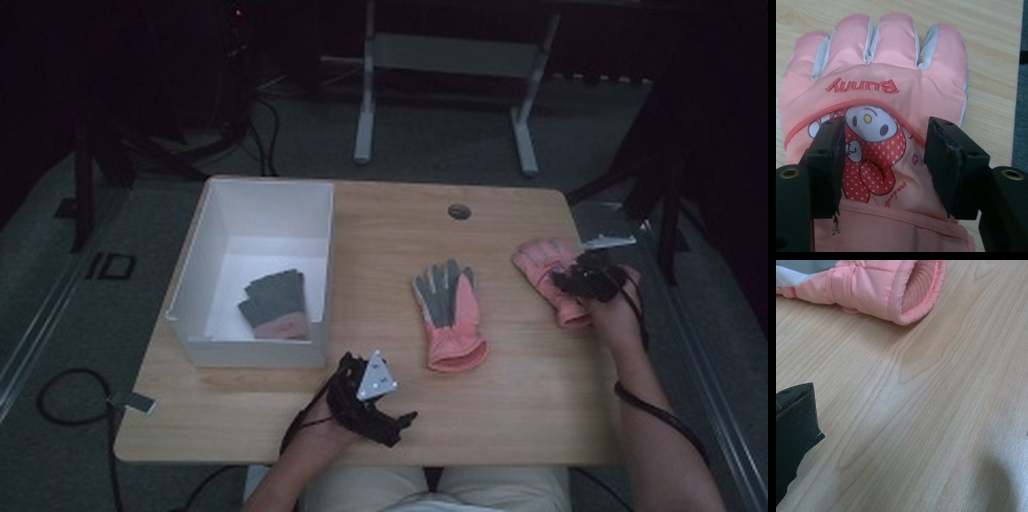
Next: the surface at (931, 67) or the surface at (1005, 155), which is closer to the camera? Answer in a sentence.
The closer one is the surface at (931, 67).
Tell me the distance between the surface at (968, 69) and the pink glove seen at (873, 105). Use millimetres. A rough figure will do. Tell me briefly.
Looks like 111 mm.
What's the camera depth reading for the pink glove seen at (873, 105)? Use millimetres. A rough figure will do. Tell me briefly.
101 mm or so.
